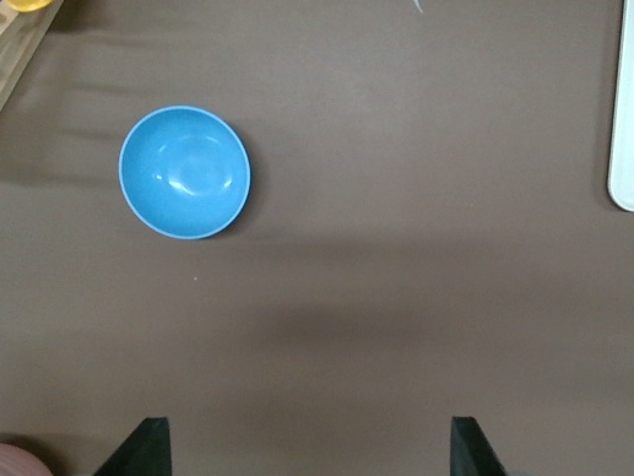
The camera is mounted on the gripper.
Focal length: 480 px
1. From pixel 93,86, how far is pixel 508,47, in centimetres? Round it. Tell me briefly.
A string stretched from pixel 93,86 to pixel 508,47 would measure 46 cm.
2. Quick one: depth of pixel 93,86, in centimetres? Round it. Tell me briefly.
The distance from the camera to pixel 93,86 is 54 cm.
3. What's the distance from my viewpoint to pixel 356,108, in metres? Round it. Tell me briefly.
Pixel 356,108 appears at a camera distance of 0.52 m.
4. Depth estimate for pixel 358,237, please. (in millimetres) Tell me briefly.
Looking through the camera, pixel 358,237 is about 547 mm away.
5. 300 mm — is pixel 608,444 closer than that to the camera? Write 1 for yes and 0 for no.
0
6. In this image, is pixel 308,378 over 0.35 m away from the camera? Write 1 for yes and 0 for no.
1
